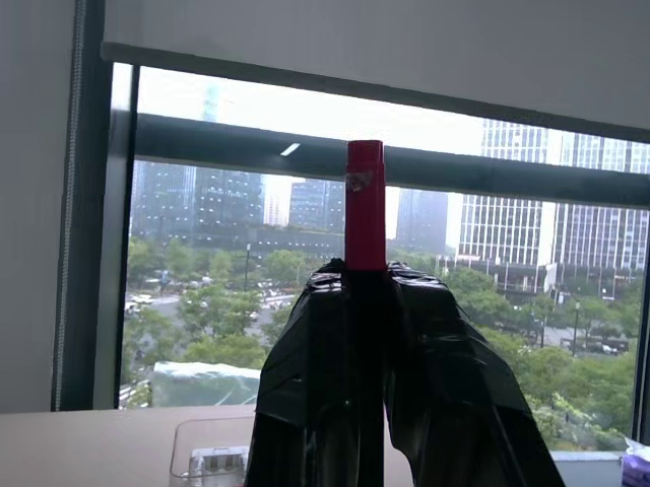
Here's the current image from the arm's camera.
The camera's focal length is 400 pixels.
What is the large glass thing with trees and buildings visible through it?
A window
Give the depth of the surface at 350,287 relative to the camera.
8.6 centimetres
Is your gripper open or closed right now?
It is closed around an object held between its fingers.
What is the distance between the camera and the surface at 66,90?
61.0 centimetres
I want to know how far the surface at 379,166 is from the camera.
9.1 centimetres
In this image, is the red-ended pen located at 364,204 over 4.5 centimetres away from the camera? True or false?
true
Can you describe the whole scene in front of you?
My black gripper is holding a slim, upright object with a red end in front of a large window with a partly lowered blind. Outside there are green trees, parked cars and tall office buildings. A pale surface below the window has a clear plastic tray on it.
